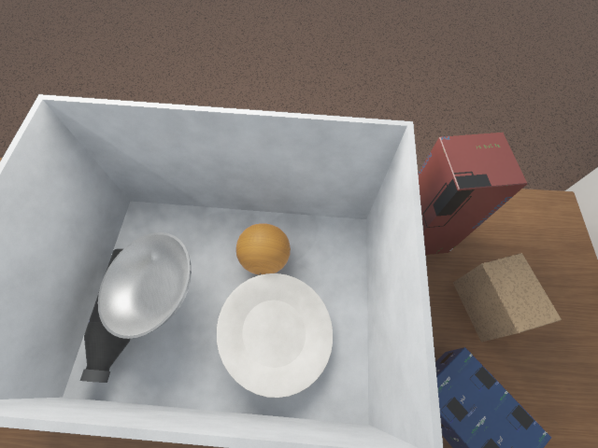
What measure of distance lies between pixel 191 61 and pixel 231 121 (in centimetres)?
164.4

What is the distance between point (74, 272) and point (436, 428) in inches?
17.24

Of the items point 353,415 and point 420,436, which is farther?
point 353,415

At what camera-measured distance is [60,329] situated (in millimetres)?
413

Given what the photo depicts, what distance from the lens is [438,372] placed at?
1.313ft

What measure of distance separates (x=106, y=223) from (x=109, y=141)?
13.5 centimetres

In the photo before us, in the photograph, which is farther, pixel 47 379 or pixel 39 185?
pixel 47 379

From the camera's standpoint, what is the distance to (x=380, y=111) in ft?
5.324

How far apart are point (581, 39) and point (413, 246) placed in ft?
7.907

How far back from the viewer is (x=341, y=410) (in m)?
0.426

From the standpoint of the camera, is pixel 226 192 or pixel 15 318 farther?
pixel 226 192

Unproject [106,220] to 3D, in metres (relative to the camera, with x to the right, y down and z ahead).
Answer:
(-0.281, -0.005, 0.493)

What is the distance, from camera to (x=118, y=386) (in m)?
0.434

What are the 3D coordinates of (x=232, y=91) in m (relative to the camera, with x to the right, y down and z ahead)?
(-0.330, -0.652, 1.662)

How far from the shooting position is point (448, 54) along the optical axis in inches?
71.32

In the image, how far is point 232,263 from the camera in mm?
509

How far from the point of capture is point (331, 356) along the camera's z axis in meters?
0.454

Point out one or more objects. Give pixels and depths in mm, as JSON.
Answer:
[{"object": "bowl", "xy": [144, 286], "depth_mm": 439}, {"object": "plate", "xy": [274, 335], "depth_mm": 443}, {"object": "box", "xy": [464, 187], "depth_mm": 345}]
